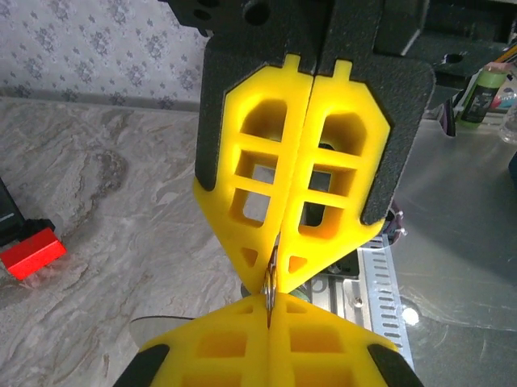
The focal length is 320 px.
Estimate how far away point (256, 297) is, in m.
0.086
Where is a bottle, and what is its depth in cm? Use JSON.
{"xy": [490, 80], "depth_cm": 58.2}
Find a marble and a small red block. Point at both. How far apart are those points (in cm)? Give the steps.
Marble: at (107, 171), depth ≈ 52.6 cm
Small red block: at (40, 249), depth ≈ 38.7 cm
Gap in the image plane ≈ 10.8 cm
Depth gap = 52.6 - 38.7 = 13.9 cm
Straight-line distance = sqrt(gap in the image plane^2 + depth gap^2) = sqrt(10.8^2 + 13.9^2) = 17.6 cm
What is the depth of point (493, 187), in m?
0.527
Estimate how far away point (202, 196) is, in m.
0.085
